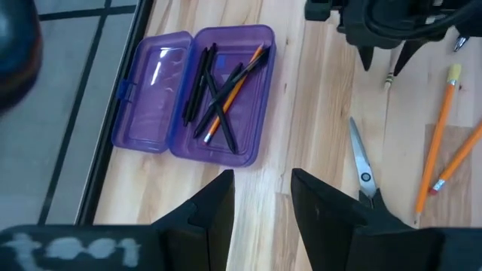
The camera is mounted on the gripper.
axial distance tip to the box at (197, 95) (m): 0.307
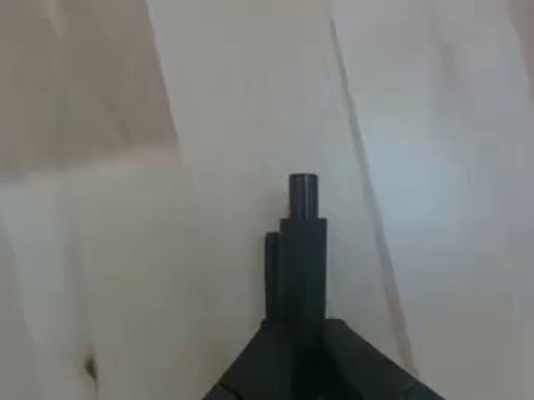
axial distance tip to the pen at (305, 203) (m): 0.013
